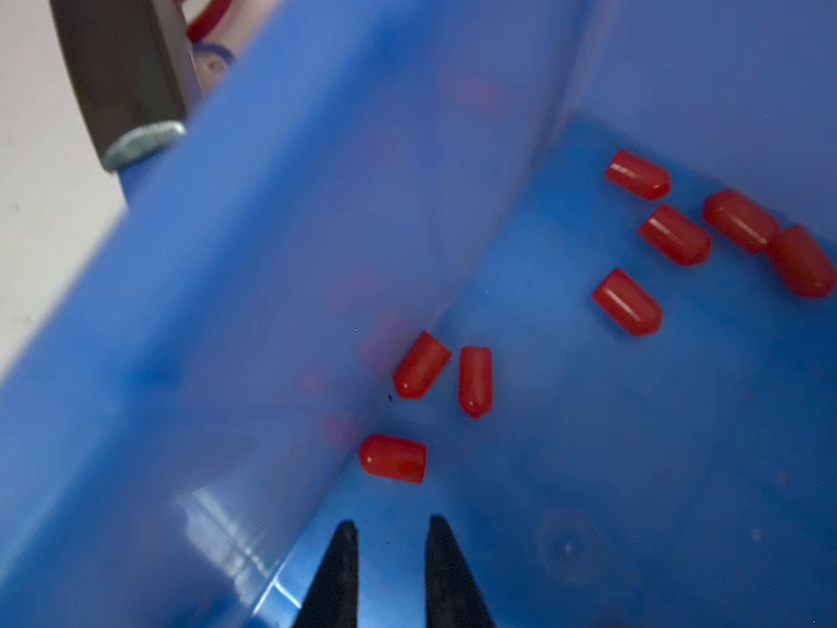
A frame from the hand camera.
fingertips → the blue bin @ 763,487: 10 centimeters
